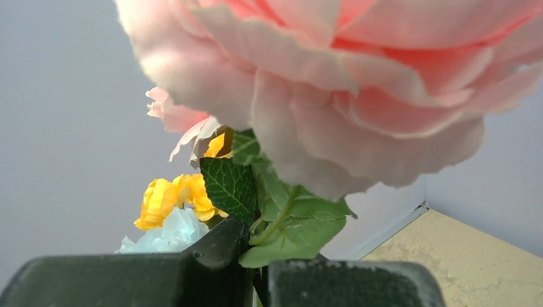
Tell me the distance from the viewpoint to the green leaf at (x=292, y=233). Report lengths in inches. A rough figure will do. 3
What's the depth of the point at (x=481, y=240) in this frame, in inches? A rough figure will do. 26
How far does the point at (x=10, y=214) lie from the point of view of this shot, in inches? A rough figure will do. 14
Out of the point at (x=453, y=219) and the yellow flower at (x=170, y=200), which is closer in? yellow flower at (x=170, y=200)
